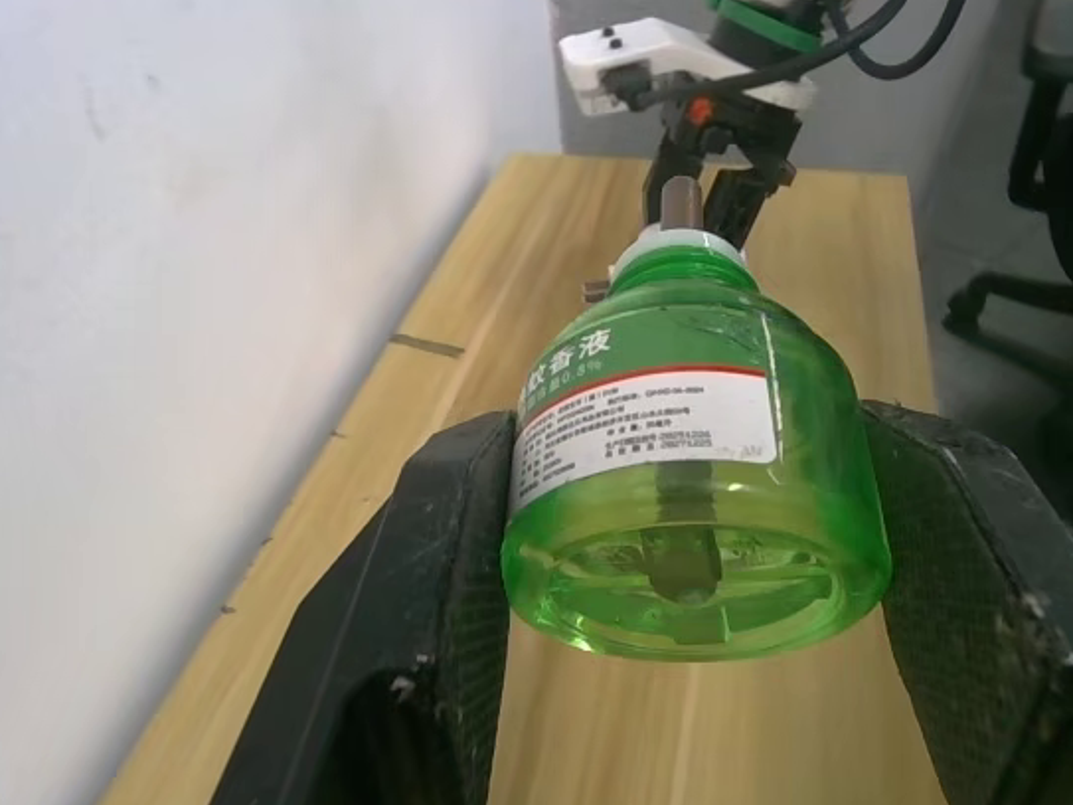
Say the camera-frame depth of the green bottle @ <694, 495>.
0.069 meters.
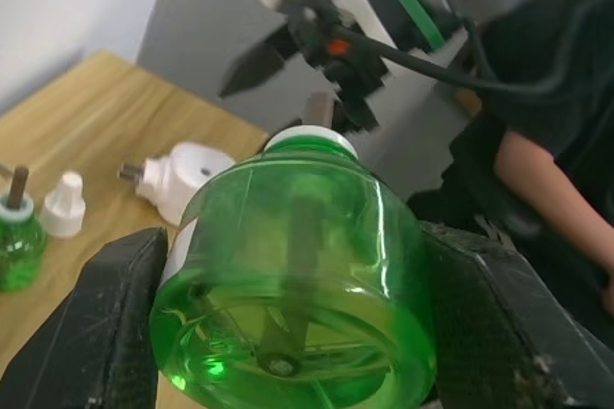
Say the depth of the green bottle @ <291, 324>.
0.077 meters.
